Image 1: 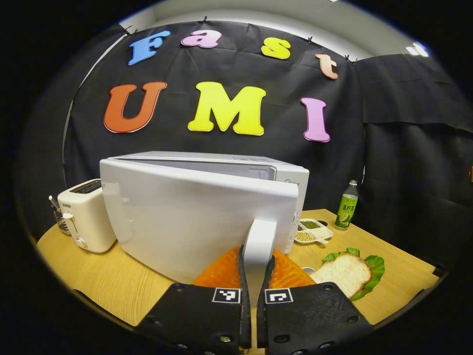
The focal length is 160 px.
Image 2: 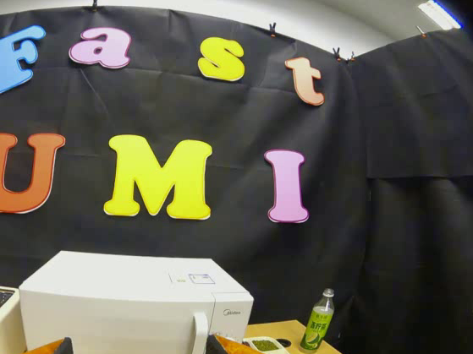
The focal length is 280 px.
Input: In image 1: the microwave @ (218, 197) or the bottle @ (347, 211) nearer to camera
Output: The microwave.
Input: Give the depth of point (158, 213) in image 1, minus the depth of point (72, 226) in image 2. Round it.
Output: -52 cm.
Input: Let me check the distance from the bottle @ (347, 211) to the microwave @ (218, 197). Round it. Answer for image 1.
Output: Approximately 49 cm.
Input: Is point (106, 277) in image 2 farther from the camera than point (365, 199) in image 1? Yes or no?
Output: No.
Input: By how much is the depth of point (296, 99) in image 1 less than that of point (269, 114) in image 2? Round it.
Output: 30 cm.
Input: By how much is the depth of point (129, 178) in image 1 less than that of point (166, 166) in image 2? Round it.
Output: 66 cm.
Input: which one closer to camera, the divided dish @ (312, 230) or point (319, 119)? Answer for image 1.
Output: The divided dish @ (312, 230).
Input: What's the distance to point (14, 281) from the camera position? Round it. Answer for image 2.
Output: Approximately 55 cm.
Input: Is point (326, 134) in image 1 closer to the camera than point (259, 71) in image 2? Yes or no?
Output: Yes.
